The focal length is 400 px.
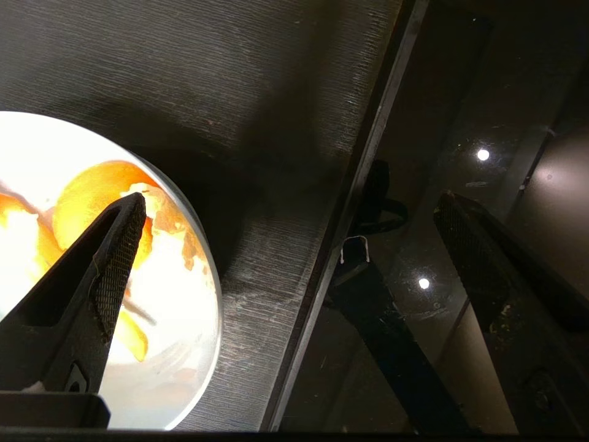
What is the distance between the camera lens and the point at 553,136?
16.0 centimetres

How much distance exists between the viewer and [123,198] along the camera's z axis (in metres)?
0.112

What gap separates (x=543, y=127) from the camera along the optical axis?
15.8 centimetres

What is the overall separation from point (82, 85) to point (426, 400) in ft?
0.637

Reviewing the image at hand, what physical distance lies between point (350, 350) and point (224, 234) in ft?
0.247

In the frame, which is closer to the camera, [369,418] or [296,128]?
[296,128]

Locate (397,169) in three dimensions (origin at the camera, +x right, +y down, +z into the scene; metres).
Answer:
(0.040, -0.020, 0.159)

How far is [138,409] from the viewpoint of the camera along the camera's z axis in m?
0.143

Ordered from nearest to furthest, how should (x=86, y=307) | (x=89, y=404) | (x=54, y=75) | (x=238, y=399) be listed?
1. (x=89, y=404)
2. (x=86, y=307)
3. (x=54, y=75)
4. (x=238, y=399)

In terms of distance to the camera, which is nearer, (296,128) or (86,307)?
(86,307)

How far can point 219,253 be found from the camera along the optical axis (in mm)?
160

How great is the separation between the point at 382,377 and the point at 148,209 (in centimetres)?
12.6

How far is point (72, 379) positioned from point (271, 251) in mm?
94

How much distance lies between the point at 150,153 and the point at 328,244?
0.078 metres

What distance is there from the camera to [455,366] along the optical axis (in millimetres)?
180

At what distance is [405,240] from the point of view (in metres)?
0.167

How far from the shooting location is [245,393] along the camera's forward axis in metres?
0.173

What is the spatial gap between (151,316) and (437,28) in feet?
0.513

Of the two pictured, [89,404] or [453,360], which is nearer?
[89,404]

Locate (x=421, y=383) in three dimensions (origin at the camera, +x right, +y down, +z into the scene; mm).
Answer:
(56, 72, 180)

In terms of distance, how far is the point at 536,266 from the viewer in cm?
9.3

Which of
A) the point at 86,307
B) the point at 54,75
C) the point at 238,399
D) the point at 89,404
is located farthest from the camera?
the point at 238,399

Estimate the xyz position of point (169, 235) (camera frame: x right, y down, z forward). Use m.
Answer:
(-0.050, 0.006, 0.153)
